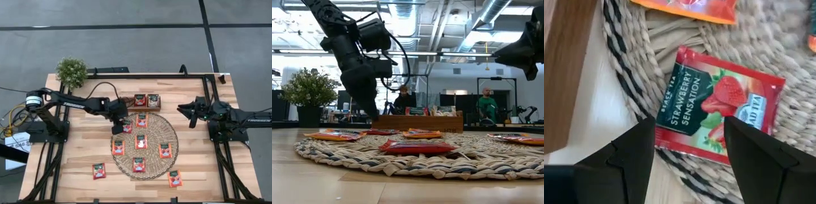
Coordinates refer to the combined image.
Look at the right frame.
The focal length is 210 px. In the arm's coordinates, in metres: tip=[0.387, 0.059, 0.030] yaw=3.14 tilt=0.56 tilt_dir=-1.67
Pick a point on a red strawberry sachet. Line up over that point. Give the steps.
Red strawberry sachet: at (720, 106)
Spot straight below the gripper: (686, 128)
Gap right in the picture ~ 0.023 m
Gap up in the picture ~ 0.013 m
Picture right, in the arm's axes = (cos(yaw), sin(yaw)) = (cos(3.14), sin(3.14)) = (-1.000, 0.002)
Picture up, in the arm's axes = (-sin(yaw), cos(yaw)) = (-0.002, -1.000)
Move = gap right * picture right + gap up * picture up = 0.023 * (-1.000, 0.002) + 0.013 * (-0.002, -1.000) = (-0.023, -0.013) m
New position = tip + move = (0.387, 0.059) + (-0.023, -0.013) = (0.364, 0.046) m
Distance to move = sqrt((-0.023)**2 + (-0.013)**2) = 0.026 m
Lined up before moving (within 0.02 m)? 0.026 >= 0.02, so no
